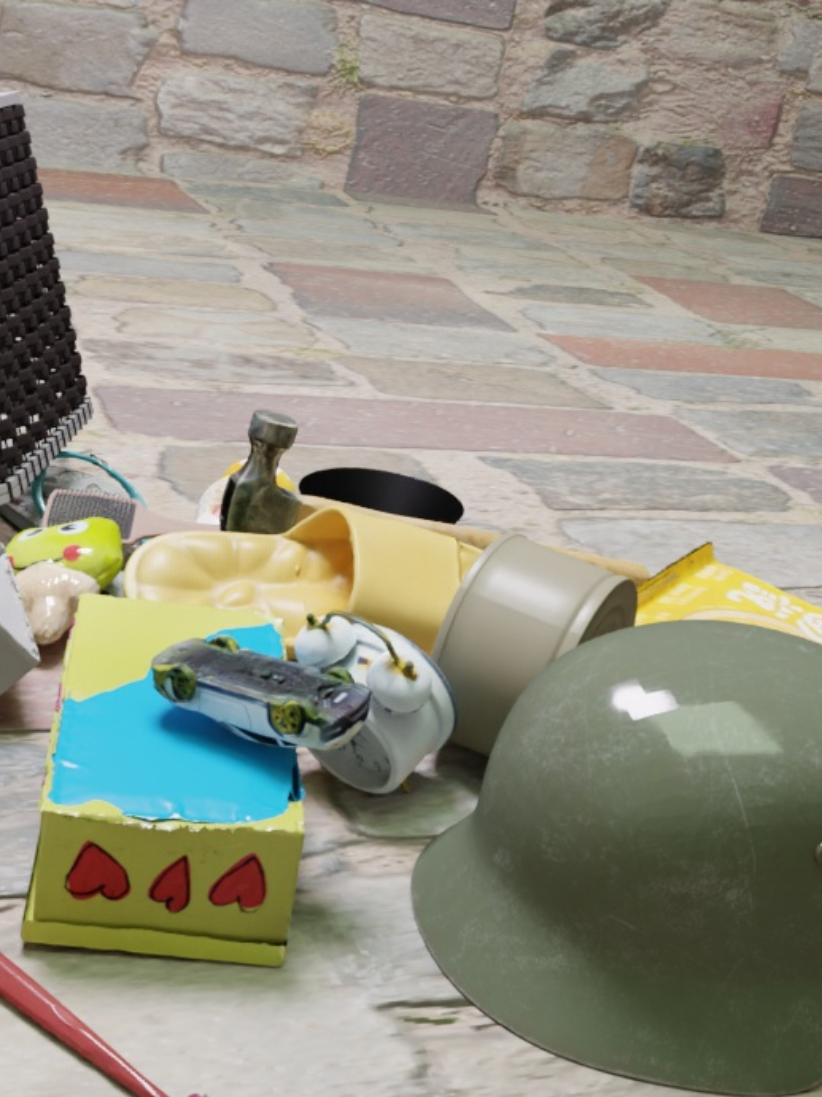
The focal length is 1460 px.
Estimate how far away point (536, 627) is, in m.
0.793
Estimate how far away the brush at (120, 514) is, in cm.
98.7
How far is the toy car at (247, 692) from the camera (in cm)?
68.3
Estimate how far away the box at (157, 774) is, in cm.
72.2
